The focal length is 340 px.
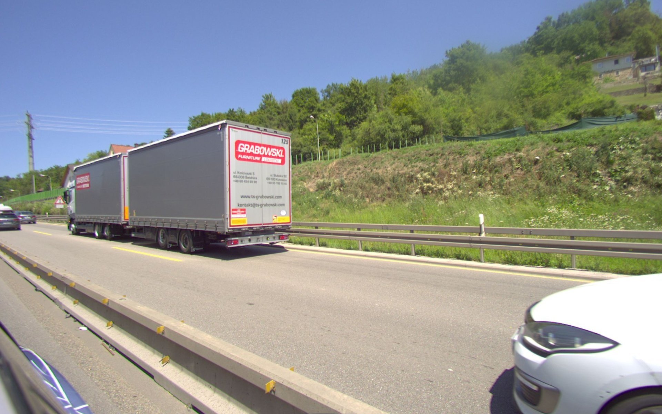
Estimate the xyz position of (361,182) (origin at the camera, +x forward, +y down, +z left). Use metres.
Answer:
(26.57, -1.74, -2.77)

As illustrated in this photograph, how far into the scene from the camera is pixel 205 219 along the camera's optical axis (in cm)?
1067

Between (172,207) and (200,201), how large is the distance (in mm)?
1957

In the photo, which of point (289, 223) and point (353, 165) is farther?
point (353, 165)

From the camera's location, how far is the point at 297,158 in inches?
410

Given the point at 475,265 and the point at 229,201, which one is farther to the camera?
the point at 229,201

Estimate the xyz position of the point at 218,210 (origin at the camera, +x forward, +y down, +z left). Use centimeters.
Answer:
(1019, 14, 317)

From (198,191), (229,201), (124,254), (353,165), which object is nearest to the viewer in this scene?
(229,201)

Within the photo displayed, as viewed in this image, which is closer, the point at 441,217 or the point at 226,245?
the point at 226,245

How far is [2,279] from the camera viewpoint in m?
7.93

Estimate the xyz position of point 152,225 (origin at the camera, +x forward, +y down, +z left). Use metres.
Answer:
(13.14, 0.72, 6.61)

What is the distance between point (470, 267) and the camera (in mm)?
8302

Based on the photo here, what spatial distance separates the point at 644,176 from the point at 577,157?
3.14 metres

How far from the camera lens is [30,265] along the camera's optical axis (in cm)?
727

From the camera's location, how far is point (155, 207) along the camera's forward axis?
13.2m

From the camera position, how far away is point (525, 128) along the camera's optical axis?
128ft

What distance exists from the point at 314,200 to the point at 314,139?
1.93 m

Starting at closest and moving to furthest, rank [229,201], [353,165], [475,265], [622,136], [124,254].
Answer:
1. [475,265]
2. [229,201]
3. [124,254]
4. [622,136]
5. [353,165]

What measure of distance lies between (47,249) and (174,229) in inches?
253

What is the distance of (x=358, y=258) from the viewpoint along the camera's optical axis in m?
10.2

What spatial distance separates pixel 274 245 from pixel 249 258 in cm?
121

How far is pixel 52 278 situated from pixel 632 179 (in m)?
22.5

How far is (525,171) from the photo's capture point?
67.4 feet
